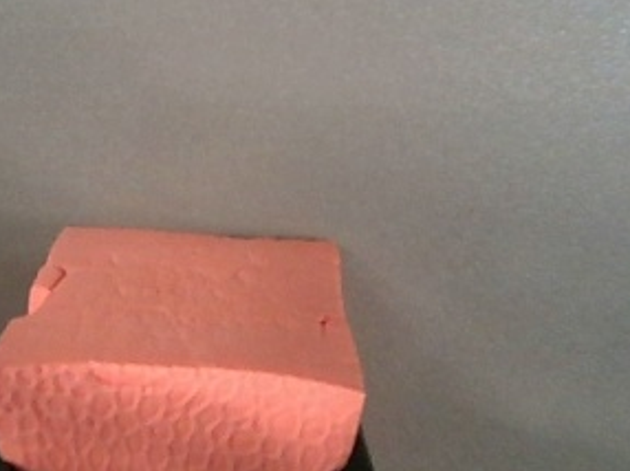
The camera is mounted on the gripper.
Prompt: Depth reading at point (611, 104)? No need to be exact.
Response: 178 millimeters.

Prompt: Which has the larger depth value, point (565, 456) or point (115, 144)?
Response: Point (565, 456).

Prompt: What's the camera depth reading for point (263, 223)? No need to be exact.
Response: 183 millimeters.

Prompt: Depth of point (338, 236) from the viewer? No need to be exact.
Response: 184 millimeters.

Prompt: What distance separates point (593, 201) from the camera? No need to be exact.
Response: 184 millimeters.

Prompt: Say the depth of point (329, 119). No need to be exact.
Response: 176 millimeters.

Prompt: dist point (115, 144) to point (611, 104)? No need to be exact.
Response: 102 millimeters.

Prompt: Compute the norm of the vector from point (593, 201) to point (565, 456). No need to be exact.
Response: 60 millimeters.

